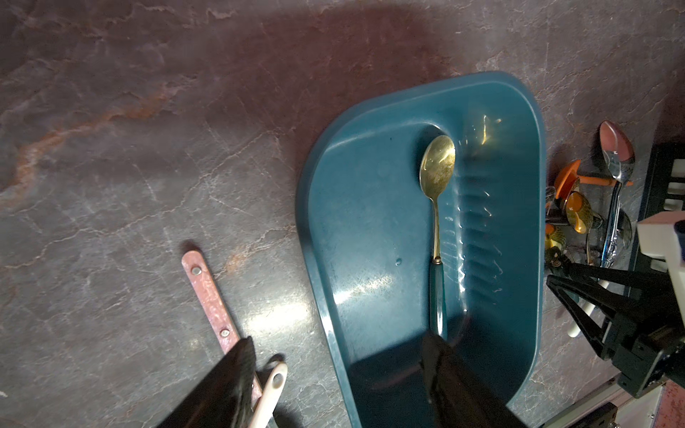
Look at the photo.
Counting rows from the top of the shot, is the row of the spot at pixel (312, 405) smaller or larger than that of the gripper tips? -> larger
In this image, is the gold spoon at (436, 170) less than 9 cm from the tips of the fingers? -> no
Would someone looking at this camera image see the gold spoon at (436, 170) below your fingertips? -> no
